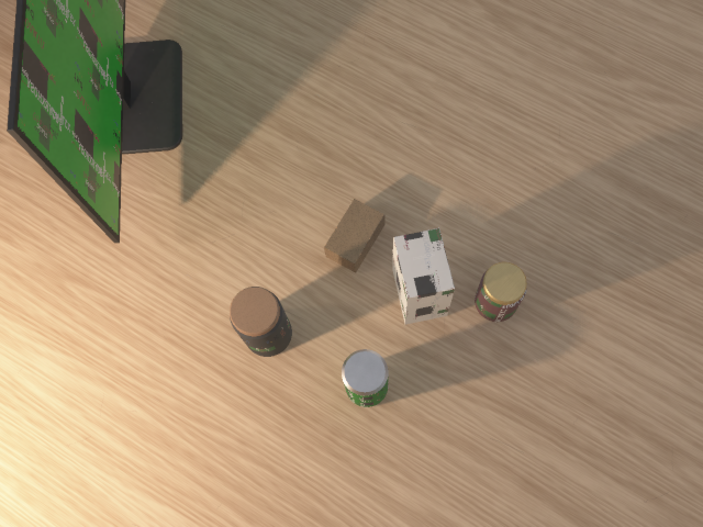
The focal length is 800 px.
**How far does pixel <64, 143> lie from the point of view of this shot?**
Around 1.04 m.

**How far does the box near <355, 235> lie from the point of view of this shot?**
Around 1.27 m.

**How far does the can near <365, 378> lie from the point of view of this shot?**
Around 1.12 m.

